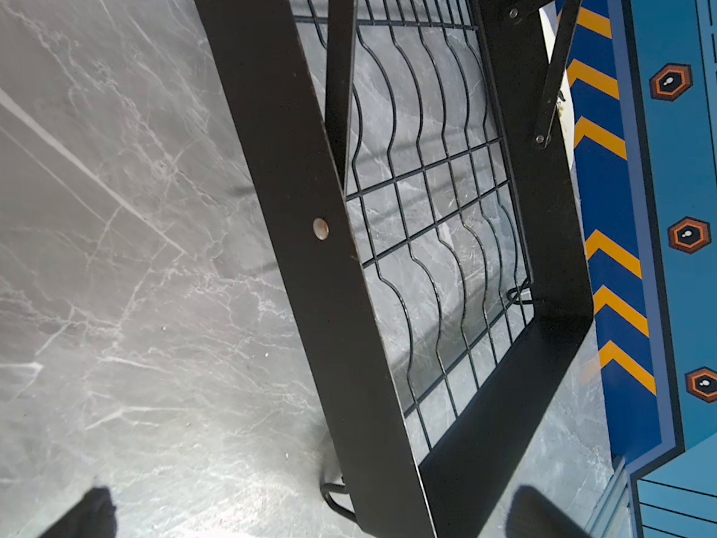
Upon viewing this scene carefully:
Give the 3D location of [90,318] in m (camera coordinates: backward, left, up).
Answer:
(-0.147, 0.105, -0.018)

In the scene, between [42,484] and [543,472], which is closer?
[42,484]

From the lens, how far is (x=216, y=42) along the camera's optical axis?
6.52 inches

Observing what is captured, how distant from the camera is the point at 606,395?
698 mm

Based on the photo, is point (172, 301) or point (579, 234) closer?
point (172, 301)

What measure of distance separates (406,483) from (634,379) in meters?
0.640

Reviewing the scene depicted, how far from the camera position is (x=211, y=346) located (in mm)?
184

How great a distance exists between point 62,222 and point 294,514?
6.83 inches

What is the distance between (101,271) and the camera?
0.152 meters

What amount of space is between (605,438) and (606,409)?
0.083 metres

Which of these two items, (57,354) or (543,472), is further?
(543,472)

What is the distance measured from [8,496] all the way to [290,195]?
5.61 inches

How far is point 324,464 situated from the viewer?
229 millimetres

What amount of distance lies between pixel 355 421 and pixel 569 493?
17.73 inches

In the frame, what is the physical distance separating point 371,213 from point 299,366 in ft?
0.355

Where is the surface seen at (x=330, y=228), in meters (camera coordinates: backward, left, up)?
(-0.160, 0.012, 0.015)

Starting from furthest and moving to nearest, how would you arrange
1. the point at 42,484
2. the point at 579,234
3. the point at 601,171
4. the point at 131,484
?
the point at 601,171 > the point at 579,234 > the point at 131,484 > the point at 42,484

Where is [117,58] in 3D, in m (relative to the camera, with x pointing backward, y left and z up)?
(-0.164, 0.103, 0.083)

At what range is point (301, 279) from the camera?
178 mm

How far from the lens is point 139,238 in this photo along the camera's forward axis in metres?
0.164

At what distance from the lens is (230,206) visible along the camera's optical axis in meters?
0.198

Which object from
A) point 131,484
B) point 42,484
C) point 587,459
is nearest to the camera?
point 42,484

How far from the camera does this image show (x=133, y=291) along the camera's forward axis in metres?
0.160
